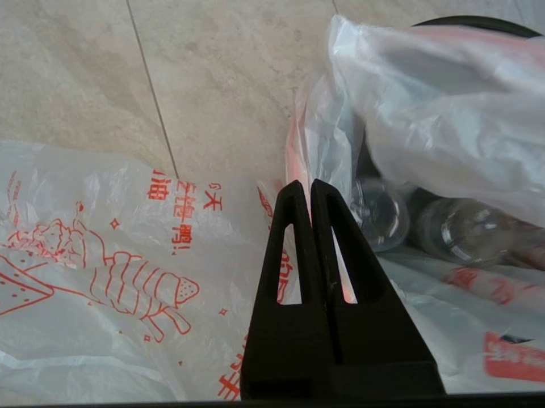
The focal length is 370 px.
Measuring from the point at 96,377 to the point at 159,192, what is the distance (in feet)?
0.808

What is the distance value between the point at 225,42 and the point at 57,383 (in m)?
0.504

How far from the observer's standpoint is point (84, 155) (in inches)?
16.25

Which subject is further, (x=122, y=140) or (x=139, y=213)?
(x=122, y=140)

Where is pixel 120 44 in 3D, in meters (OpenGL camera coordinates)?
(-0.222, 0.233, -0.544)

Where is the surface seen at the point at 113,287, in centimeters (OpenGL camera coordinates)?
(-18.6, -9.7, -43.3)

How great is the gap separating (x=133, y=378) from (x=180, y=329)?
0.297ft

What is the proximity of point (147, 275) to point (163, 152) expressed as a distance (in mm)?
195

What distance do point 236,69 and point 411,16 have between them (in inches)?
11.31

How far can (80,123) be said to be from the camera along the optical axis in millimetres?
525

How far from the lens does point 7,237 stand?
1.371 feet

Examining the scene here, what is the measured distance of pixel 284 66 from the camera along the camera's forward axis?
1.848 feet

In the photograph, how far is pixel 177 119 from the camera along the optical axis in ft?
1.772

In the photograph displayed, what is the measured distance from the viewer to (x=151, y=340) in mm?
433

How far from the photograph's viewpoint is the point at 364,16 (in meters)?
0.574

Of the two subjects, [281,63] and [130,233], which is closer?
[130,233]

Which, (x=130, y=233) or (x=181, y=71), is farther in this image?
(x=181, y=71)

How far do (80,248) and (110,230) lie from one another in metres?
0.048

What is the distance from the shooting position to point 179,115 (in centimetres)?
54.1

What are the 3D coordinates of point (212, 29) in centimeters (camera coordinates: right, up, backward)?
(-9.1, 26.4, -56.1)

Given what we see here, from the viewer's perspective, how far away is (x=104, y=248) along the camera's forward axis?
0.393m
